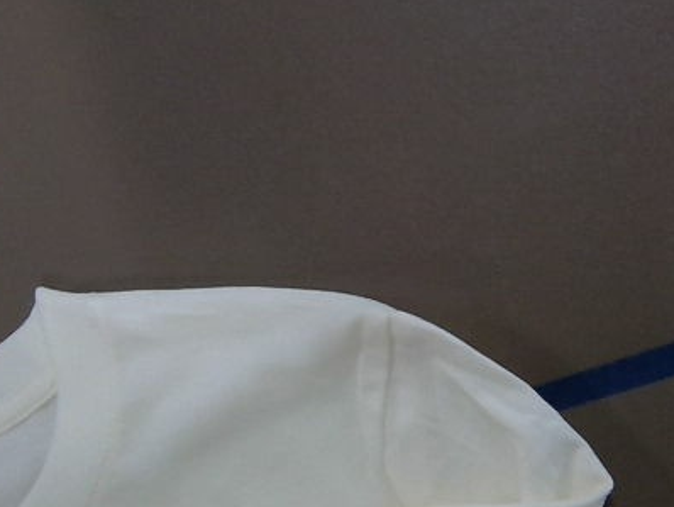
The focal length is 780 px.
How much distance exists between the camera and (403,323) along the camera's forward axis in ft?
0.828

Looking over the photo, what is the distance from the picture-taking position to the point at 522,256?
0.246 meters

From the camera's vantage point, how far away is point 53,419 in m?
0.302

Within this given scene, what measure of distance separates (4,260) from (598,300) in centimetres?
21.9

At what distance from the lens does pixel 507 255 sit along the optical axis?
0.814 ft

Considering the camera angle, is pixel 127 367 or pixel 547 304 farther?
pixel 127 367

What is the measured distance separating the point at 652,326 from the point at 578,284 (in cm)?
2.6

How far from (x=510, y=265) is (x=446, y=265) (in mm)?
21

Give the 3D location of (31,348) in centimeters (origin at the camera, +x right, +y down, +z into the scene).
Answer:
(-11.3, 3.5, 30.5)

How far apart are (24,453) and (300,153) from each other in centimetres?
15.4

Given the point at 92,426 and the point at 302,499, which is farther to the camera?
the point at 92,426

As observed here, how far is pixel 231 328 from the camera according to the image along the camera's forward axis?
0.277 meters

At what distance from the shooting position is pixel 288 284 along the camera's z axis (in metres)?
0.274

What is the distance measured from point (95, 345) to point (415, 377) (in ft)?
0.392

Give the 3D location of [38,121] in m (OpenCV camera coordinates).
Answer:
(-0.111, -0.049, 0.302)

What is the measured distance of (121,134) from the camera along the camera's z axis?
291mm

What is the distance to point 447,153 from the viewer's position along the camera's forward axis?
0.253 metres

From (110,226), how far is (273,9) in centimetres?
9.8

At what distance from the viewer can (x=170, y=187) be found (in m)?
0.286

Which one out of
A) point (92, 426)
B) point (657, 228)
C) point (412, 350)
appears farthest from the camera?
point (92, 426)

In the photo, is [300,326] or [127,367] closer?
[300,326]

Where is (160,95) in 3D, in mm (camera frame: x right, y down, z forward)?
(-63, -56, 286)

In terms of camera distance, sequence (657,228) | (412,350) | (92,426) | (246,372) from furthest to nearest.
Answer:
(92,426) → (246,372) → (412,350) → (657,228)
